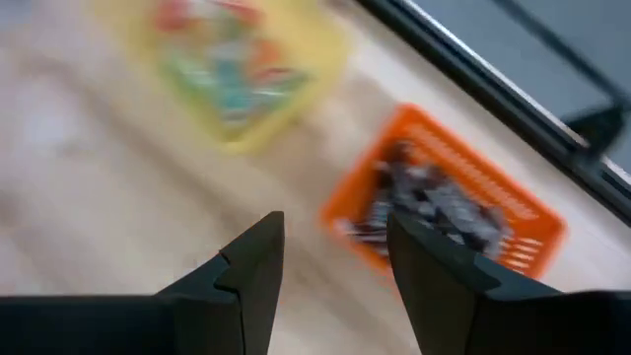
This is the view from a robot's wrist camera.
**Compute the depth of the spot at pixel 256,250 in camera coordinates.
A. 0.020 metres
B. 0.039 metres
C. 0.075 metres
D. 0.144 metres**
C.

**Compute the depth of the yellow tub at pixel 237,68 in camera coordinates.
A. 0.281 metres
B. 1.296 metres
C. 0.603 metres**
A.

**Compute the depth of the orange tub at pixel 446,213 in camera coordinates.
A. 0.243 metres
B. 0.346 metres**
A.

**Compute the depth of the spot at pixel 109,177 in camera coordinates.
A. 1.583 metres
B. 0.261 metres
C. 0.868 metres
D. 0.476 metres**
B.

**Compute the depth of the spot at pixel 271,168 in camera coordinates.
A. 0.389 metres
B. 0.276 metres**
B.

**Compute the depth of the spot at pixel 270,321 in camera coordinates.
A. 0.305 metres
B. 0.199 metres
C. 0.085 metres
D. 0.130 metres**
C.

